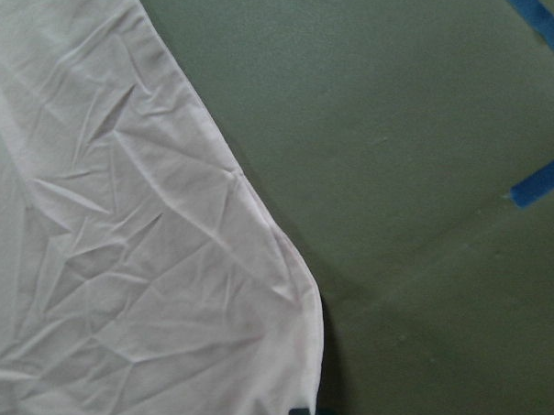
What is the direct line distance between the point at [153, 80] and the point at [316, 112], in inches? 3.7 in
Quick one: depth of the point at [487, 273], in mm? 185 mm
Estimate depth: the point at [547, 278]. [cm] 17.9 cm
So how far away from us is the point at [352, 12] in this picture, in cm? 21.3 cm
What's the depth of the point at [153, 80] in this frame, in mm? 235 mm
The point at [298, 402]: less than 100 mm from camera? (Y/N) N
